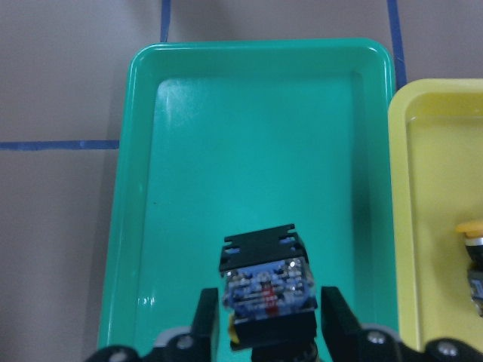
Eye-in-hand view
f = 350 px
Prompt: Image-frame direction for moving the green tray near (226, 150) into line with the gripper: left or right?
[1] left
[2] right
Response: 2

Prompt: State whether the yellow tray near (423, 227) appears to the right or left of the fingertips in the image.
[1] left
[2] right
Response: 2

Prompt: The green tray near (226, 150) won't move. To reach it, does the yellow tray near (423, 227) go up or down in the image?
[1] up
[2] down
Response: 1

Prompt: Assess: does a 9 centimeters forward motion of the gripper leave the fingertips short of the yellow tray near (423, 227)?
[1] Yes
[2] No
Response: 1

